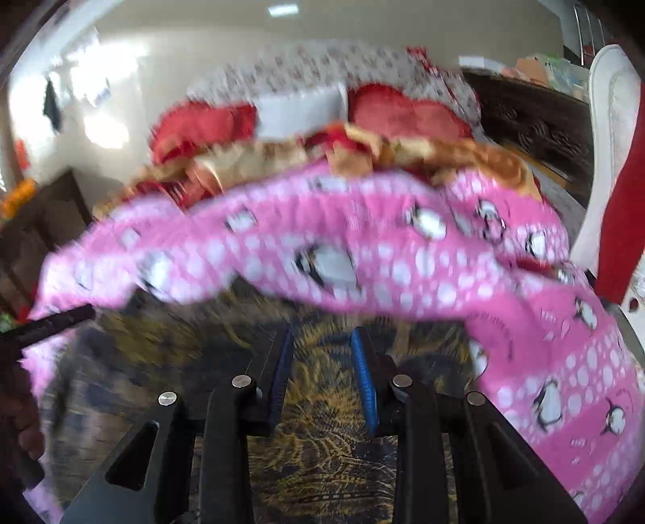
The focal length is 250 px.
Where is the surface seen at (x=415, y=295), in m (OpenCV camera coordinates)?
(0.078, 0.021, 0.198)

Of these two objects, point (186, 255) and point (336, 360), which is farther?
point (186, 255)

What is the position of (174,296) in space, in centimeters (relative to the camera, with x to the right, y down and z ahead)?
(-14.3, 2.5, 20.9)

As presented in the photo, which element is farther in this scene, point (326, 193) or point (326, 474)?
point (326, 193)

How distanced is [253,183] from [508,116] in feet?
3.480

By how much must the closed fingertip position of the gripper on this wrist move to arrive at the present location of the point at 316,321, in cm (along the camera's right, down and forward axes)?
(-0.6, -0.2, 3.7)

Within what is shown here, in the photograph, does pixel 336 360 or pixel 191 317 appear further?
pixel 191 317

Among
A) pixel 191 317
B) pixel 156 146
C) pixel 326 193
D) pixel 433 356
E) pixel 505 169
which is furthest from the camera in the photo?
pixel 156 146

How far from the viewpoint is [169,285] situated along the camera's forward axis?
0.215m

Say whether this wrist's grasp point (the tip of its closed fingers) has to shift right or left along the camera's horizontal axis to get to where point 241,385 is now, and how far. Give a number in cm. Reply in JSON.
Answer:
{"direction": "left", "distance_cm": 2.8}

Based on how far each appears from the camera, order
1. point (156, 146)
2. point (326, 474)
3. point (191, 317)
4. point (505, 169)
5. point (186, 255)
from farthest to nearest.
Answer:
point (156, 146), point (505, 169), point (186, 255), point (191, 317), point (326, 474)

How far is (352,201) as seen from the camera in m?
0.252

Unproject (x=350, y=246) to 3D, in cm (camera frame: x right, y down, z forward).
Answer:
(2.5, -2.1, 21.7)

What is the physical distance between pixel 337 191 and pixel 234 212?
0.391 ft

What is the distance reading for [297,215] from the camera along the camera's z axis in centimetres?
23.9

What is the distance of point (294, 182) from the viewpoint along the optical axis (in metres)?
0.306

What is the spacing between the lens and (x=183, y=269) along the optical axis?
0.217 m

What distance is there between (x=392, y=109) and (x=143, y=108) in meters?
1.168

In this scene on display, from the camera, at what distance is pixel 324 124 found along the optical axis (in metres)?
0.632

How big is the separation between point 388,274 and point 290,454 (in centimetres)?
15.6

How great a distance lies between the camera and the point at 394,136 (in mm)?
613

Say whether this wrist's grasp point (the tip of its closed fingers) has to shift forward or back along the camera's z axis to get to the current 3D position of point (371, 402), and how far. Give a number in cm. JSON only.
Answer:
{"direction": "back", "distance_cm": 5.9}

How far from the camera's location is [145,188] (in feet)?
1.037

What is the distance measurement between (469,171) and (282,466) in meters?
0.465

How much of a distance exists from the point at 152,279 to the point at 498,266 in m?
0.346

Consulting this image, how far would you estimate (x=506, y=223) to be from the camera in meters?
0.301

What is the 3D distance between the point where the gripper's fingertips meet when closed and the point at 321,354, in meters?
0.028
